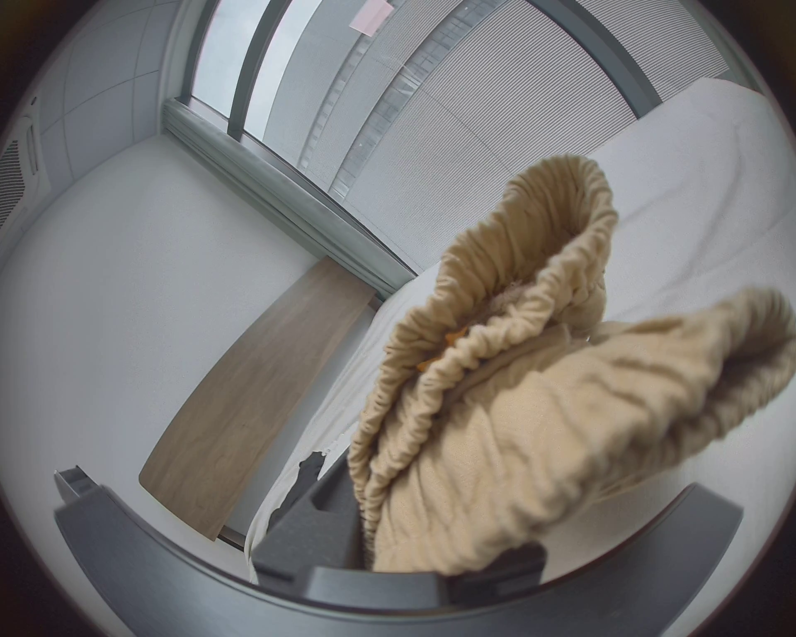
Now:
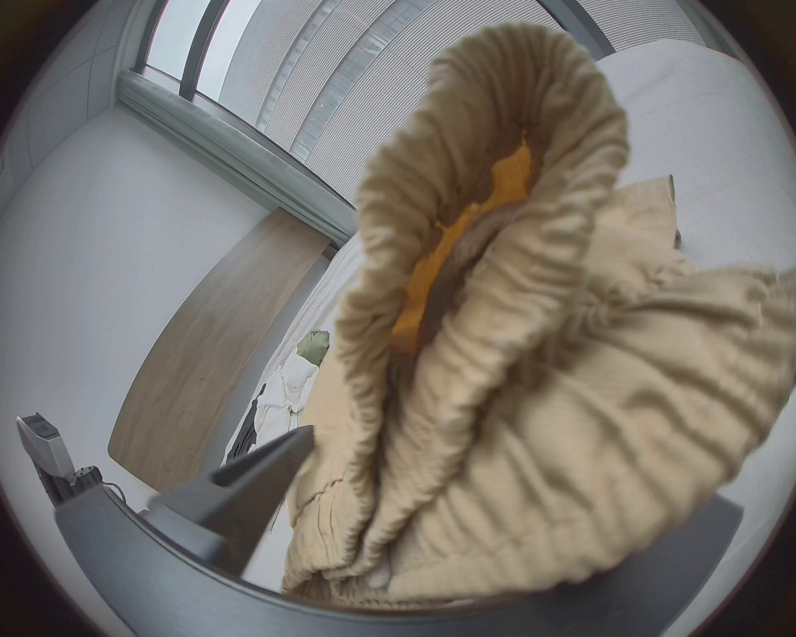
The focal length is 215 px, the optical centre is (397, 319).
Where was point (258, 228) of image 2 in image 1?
[306, 277]
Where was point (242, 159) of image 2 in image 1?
[291, 207]
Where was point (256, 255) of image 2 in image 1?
[303, 305]
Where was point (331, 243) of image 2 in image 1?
[377, 294]
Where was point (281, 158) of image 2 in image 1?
[329, 208]
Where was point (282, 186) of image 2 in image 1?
[331, 237]
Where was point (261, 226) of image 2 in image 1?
[309, 275]
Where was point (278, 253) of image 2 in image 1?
[325, 303]
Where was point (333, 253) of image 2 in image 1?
[379, 304]
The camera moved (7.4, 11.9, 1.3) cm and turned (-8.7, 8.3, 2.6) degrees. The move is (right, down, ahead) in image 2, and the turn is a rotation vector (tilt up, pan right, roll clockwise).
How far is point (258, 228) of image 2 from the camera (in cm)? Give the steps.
Same point in image 1: (306, 277)
Lens distortion: too large to triangulate
Depth by eye ≈ 98.6 cm
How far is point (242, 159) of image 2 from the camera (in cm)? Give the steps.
Same point in image 1: (291, 207)
Lens distortion: too large to triangulate
Depth by eye ≈ 82.1 cm
